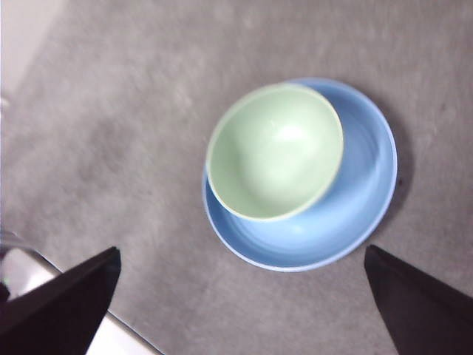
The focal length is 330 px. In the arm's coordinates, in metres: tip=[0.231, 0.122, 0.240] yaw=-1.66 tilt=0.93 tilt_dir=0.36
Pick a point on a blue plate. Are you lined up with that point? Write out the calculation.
Blue plate: at (307, 240)
Spot straight below the gripper: (363, 300)
Offset right in the picture ≈ -0.041 m
Offset up in the picture ≈ 0.054 m
Picture right, in the arm's axes = (cos(yaw), sin(yaw)) = (cos(-1.66), sin(-1.66)) = (-0.089, -0.996)
Picture up, in the arm's axes = (-sin(yaw), cos(yaw)) = (0.996, -0.089)
Move = offset right · picture right + offset up · picture up = -0.041 · (-0.089, -0.996) + 0.054 · (0.996, -0.089) = (0.057, 0.036) m
Goal = tip + move = (0.231, 0.122) + (0.057, 0.036) = (0.288, 0.158) m
Distance to move = √(0.057² + 0.036²) = 0.067 m
Lined up (within 0.02 m)? 0.067 ≥ 0.02, so no
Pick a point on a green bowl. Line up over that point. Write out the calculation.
Green bowl: at (275, 151)
Spot straight below the gripper: (363, 300)
Offset right in the picture ≈ -0.066 m
Offset up in the picture ≈ 0.154 m
Picture right, in the arm's axes = (cos(yaw), sin(yaw)) = (cos(-1.66), sin(-1.66)) = (-0.089, -0.996)
Picture up, in the arm's axes = (-sin(yaw), cos(yaw)) = (0.996, -0.089)
Move = offset right · picture right + offset up · picture up = -0.066 · (-0.089, -0.996) + 0.154 · (0.996, -0.089) = (0.159, 0.052) m
Goal = tip + move = (0.231, 0.122) + (0.159, 0.052) = (0.390, 0.174) m
Distance to move = √(0.159² + 0.052²) = 0.167 m
Lined up already (within 0.02 m)? 0.167 ≥ 0.02, so no
